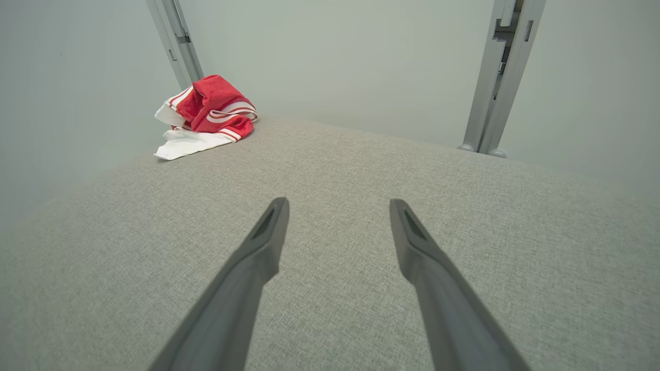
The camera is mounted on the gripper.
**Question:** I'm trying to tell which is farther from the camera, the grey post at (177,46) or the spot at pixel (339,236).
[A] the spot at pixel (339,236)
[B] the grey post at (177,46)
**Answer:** [B]

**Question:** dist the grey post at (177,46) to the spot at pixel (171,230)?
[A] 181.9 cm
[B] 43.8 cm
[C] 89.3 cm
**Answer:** [C]

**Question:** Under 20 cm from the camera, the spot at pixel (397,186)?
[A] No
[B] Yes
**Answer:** [A]

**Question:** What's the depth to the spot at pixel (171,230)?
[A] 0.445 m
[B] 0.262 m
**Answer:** [B]

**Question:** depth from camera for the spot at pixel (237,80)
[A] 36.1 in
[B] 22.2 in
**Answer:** [A]

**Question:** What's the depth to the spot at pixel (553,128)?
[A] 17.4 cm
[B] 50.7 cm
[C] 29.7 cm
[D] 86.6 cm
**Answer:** [B]

